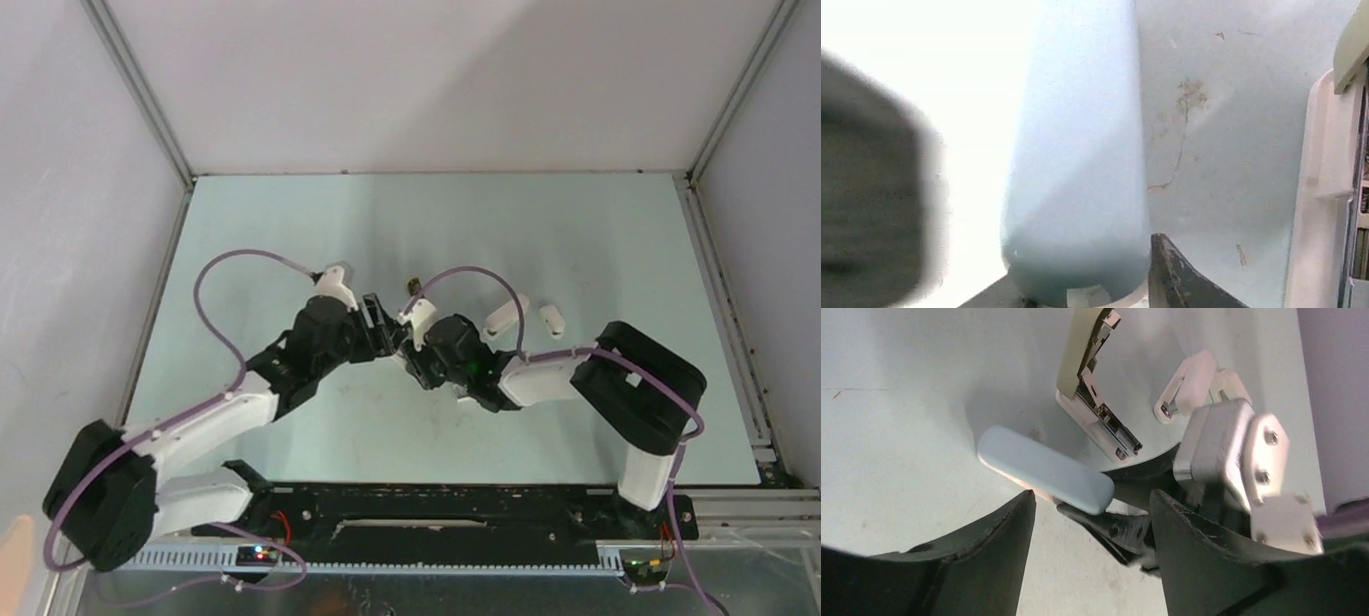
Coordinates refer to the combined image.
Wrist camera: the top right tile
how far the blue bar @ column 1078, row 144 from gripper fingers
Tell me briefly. Close to 62 millimeters.
